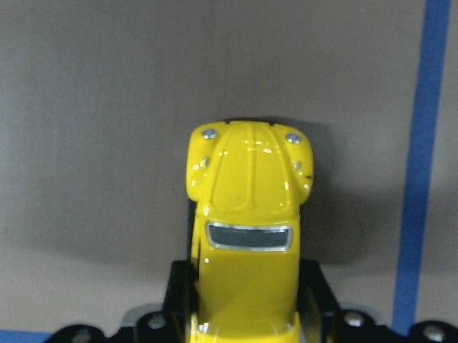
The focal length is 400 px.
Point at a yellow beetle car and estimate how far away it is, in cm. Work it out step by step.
Position in the image: (248, 168)
Endpoints: (192, 231), (299, 231)
Apparent size = 299 - 192 = 107 px
Physical size: about 3.8 cm
Distance = focal length * physical size / apparent size = 400 * 3.8 / 107 = 14.2 cm
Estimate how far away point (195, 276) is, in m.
0.145
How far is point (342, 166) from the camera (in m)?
0.173
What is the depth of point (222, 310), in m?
0.137
